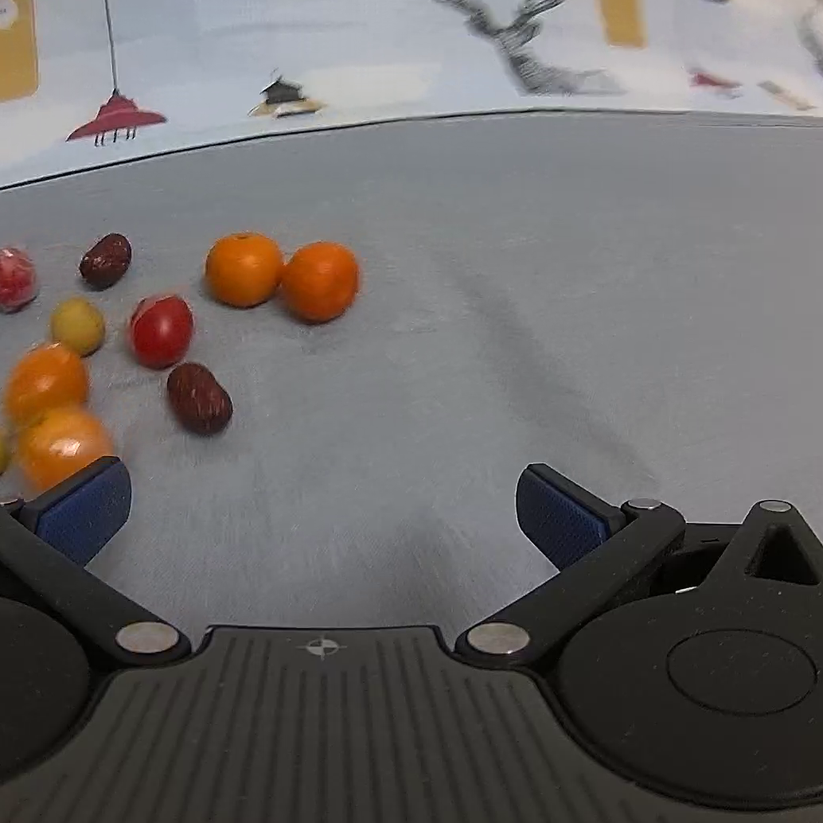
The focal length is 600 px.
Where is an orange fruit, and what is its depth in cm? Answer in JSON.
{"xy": [322, 275], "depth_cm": 26.5}
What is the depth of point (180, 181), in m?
0.38
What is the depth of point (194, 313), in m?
0.28
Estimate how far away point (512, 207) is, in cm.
34.9
